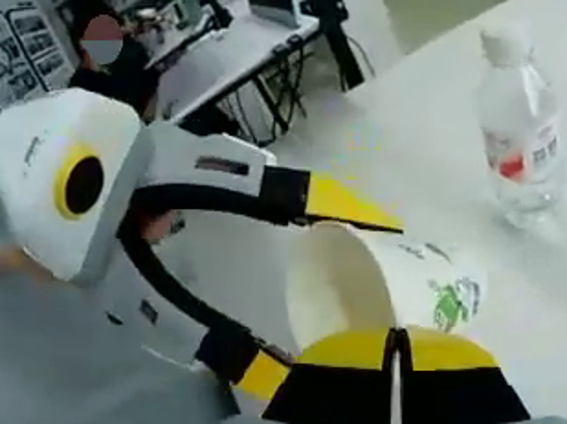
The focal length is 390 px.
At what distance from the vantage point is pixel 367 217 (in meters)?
0.172

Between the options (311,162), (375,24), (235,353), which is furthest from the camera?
(375,24)

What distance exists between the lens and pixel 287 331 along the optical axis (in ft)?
1.129

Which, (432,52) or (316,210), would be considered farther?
(432,52)

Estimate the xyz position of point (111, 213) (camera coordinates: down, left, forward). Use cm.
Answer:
(0.3, 7.6, 15.6)

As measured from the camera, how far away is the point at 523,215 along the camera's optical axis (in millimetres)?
271

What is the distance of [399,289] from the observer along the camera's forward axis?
12.8 cm

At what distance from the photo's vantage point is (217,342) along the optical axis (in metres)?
0.159

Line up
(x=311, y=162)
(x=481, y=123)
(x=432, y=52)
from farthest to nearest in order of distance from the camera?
1. (x=432, y=52)
2. (x=311, y=162)
3. (x=481, y=123)

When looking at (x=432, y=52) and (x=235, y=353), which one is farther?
(x=432, y=52)

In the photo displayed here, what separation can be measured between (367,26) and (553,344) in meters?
2.016

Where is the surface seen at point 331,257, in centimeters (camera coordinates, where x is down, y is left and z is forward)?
(2.0, -2.0, 16.3)

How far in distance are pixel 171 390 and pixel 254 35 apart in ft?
1.657

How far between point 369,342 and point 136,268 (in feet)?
0.367

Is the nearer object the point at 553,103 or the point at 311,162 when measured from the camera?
the point at 553,103

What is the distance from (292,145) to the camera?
22.36 inches

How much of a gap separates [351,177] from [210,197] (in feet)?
0.961

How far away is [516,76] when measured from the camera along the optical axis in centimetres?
19.7

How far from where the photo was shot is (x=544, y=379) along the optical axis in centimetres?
19.7

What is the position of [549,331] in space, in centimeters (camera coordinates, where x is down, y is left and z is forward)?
(9.3, -17.8, 21.5)

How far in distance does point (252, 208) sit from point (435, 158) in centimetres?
28.9

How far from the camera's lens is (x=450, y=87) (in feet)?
1.563

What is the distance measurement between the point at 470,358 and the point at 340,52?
65.6 cm
